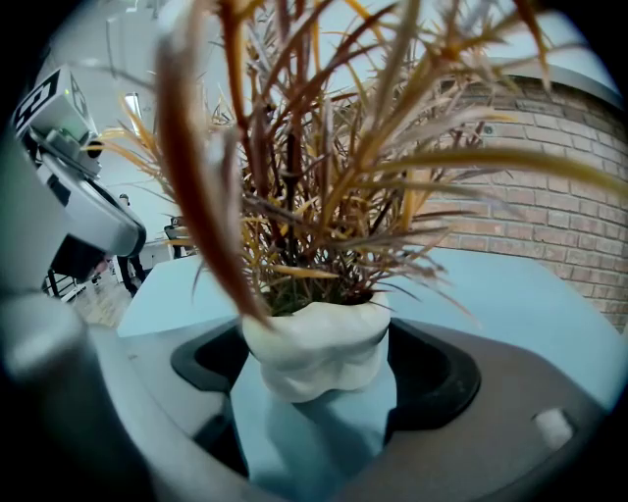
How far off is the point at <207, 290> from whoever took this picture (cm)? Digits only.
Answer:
25.7
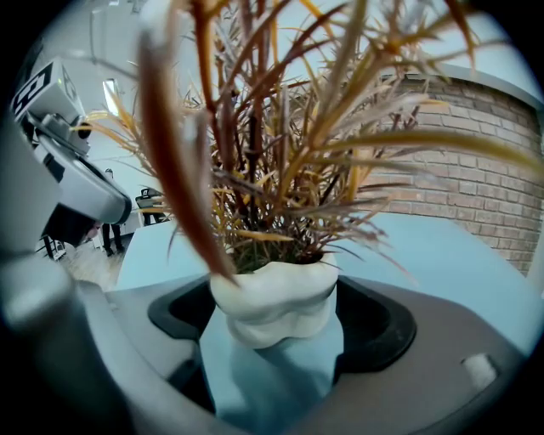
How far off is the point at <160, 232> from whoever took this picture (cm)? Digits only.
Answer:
37.0
